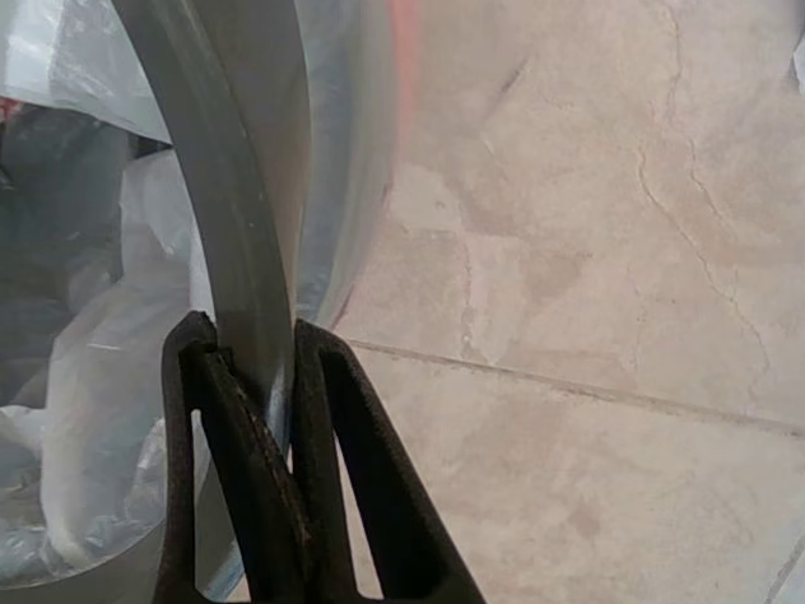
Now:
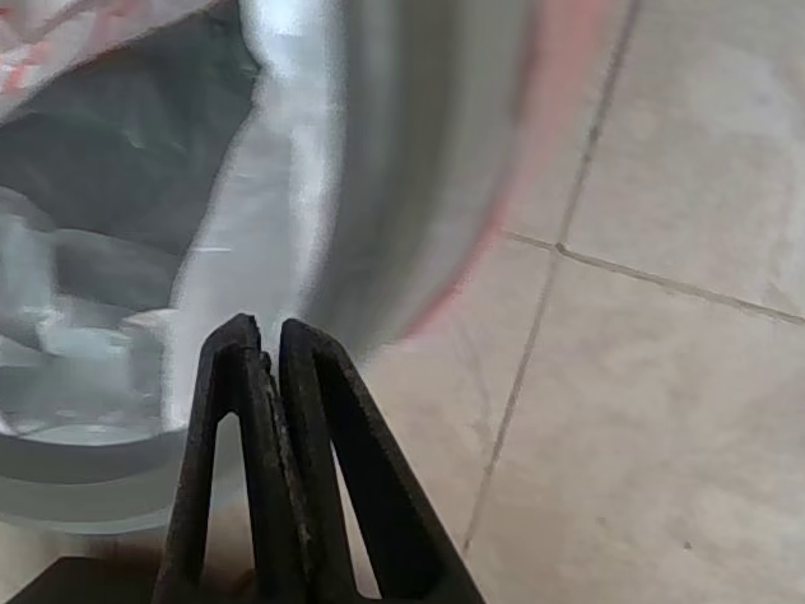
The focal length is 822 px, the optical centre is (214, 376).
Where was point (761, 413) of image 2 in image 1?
[471, 445]
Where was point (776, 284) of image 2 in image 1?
[468, 342]
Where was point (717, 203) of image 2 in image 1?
[419, 283]
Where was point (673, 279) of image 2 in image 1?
[395, 347]
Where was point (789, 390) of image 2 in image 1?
[488, 424]
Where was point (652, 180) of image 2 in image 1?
[370, 269]
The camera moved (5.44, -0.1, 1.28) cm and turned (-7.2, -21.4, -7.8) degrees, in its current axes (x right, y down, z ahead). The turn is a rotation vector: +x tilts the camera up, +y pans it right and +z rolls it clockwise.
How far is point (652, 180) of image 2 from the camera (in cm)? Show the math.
In image 1: (370, 269)
Lens distortion: small
Corrected for the turn = (370, 269) rotated by (7.2, 21.4, 7.8) degrees = (764, 184)
Shift in x = 764 − 652 = 112 px
Pixels from centre = 764 − 214 = 550 px
Depth = (focal length × move right − pixels from centre × move ahead) / shift = (822 × 5.44 − 550 × 1.28) / 112 = (4471.68 − 704) / 112 = 3767.68 / 112 = 33.6 cm
